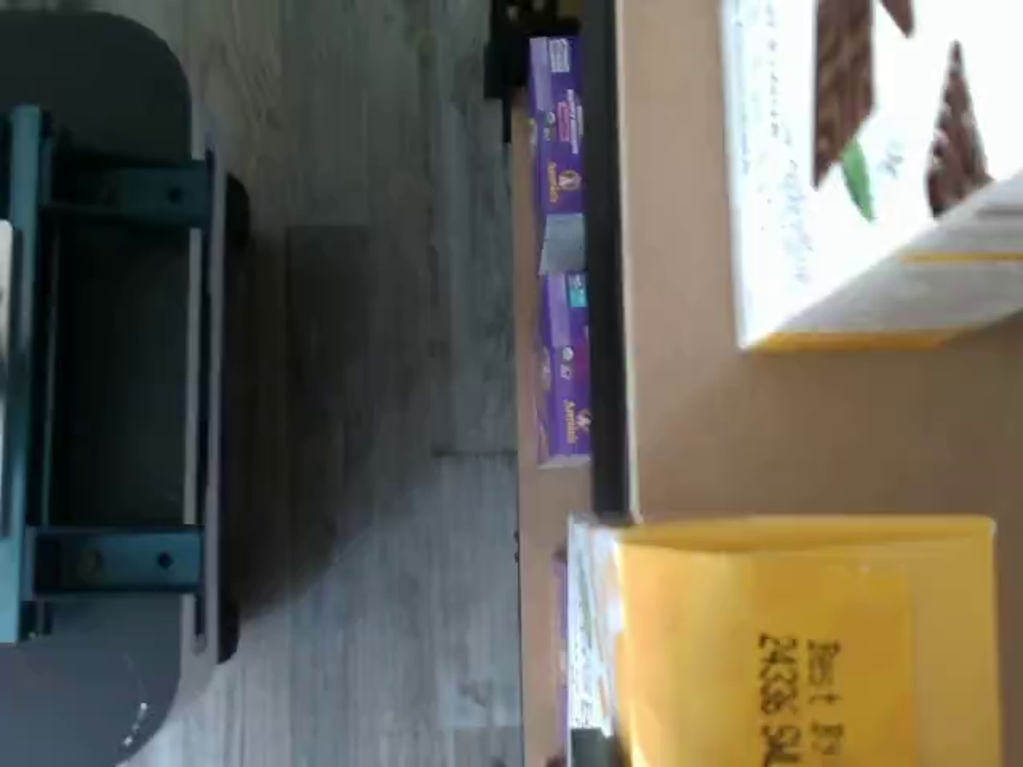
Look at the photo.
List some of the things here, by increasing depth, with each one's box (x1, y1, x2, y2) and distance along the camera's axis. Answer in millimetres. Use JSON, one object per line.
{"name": "white food box", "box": [721, 0, 1023, 350], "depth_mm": 165}
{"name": "black metal cart", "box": [0, 13, 248, 767], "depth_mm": 618}
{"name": "purple box", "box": [537, 272, 591, 467], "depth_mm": 723}
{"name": "purple box", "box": [529, 37, 585, 273], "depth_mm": 744}

